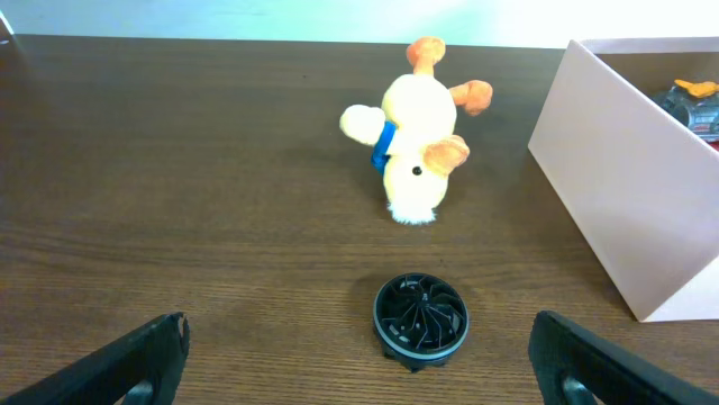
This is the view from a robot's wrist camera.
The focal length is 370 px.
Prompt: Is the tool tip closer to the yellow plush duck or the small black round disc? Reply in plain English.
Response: The small black round disc, it's closer.

